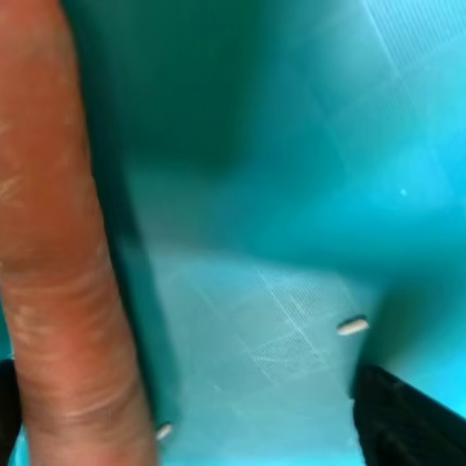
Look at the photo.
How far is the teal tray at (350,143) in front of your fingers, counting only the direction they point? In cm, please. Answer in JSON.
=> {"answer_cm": 0.5}
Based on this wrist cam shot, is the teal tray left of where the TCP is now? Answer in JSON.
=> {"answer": false}
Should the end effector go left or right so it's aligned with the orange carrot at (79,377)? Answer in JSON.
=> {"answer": "left"}
